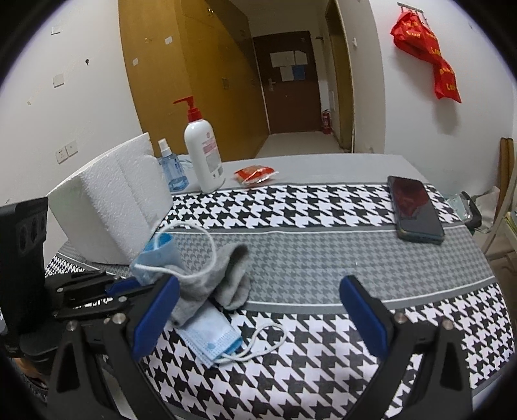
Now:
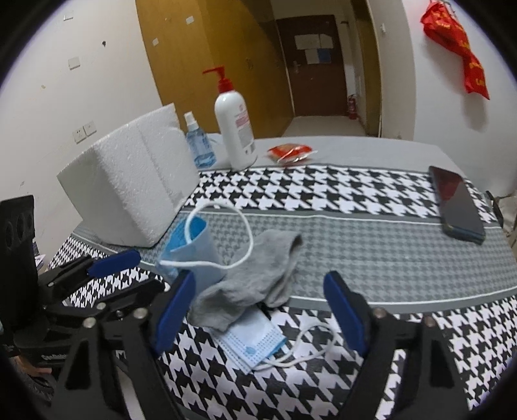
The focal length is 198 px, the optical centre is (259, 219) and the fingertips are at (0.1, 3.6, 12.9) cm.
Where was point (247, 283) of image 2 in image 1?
[200, 284]
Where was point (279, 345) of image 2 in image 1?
[236, 342]
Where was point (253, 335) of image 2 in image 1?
[213, 334]
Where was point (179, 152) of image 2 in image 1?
[153, 178]
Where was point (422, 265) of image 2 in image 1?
[373, 269]
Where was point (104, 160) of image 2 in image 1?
[88, 187]
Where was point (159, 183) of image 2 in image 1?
[136, 207]
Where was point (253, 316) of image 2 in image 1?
[211, 316]
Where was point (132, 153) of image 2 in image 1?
[112, 181]
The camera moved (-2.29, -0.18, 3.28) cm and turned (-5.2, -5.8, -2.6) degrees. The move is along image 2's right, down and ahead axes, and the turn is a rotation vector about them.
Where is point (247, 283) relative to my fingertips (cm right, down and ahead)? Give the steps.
In image 1: (200, 284)
Lens distortion: too large to triangulate
Estimated depth ≈ 13.6 cm
Right of the camera = (x - centre x) × depth / focal length = (247 - 259) × 13.6 / 198 = -0.8 cm
Down from the camera = (y - centre y) × depth / focal length = (283 - 219) × 13.6 / 198 = 4.4 cm
Offset = (right, down, depth) - fingertips = (-0.8, 4.4, 13.6) - (0.1, 3.6, 12.9) = (-0.9, 0.8, 0.7) cm
Between the fingers? maybe
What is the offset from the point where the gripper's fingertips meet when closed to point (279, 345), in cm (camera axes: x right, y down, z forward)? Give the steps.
In image 1: (236, 342)
Lens distortion: large, but it has little effect on this depth
Corrected for the turn = (236, 342) rotated by (5.2, 5.8, 2.6) degrees = (252, 317)
Disparity in y = 317 - 345 = -28 px
Pixels from centre = 317 - 219 = 98 px
Depth = (focal length × move down - pixels from centre × move ahead) / disparity = (198 × (-0.18) - 98 × 3.28) / (-28) = (-35.64 - 321.44) / (-28) = -357.08 / (-28) = 12.8 cm
Right of the camera ≈ 1.5 cm
Down from the camera ≈ 9.6 cm
Offset = (right, down, depth) - fingertips = (1.5, 9.6, 12.8) - (0.1, 3.6, 12.9) = (1.4, 6.0, -0.1) cm
Between the fingers? no
